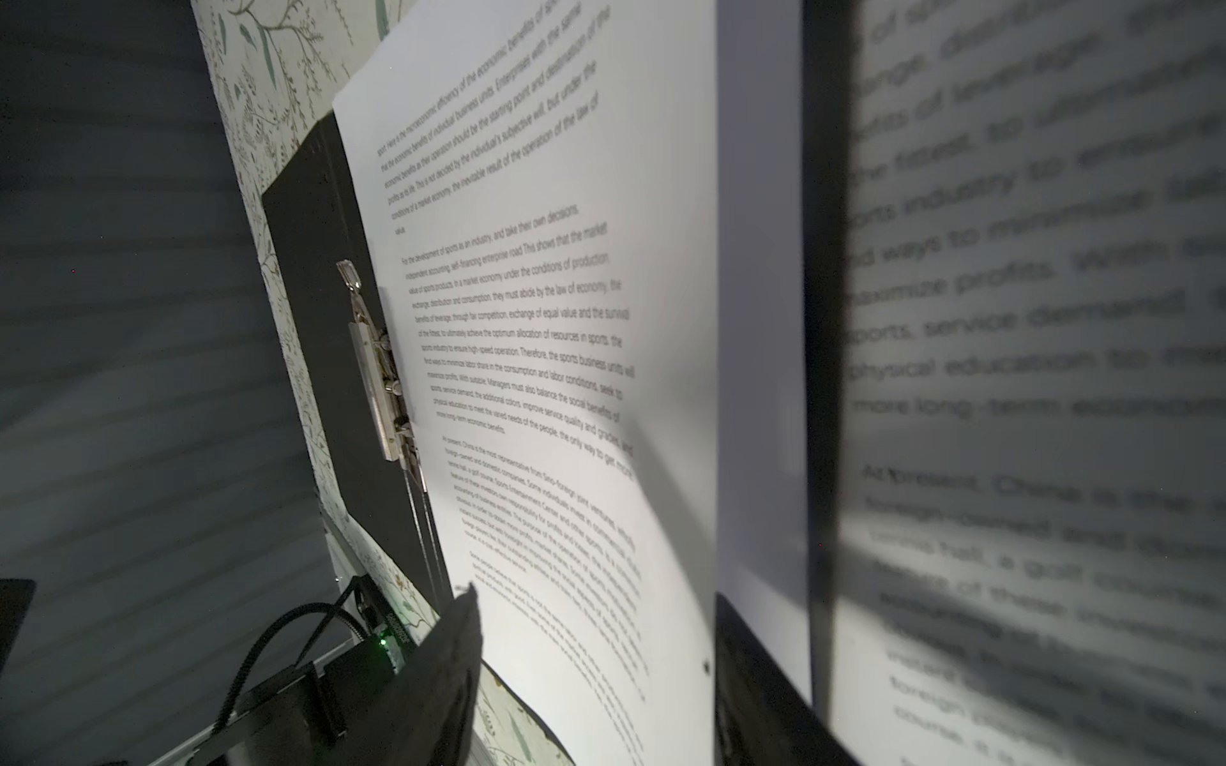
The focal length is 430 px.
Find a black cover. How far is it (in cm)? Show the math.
Pixel: (312, 214)
Edge pixels: (297, 151), (396, 563)
Span in the image = sqrt((396 - 297)^2 + (563 - 151)^2) = 424 px
Physical span: about 30.0 cm
Distance = focal length * physical span / span in the image = 430 * 30.0 / 424 = 30.4 cm
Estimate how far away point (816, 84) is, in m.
0.07
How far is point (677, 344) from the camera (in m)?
0.10
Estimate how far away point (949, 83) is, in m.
0.06
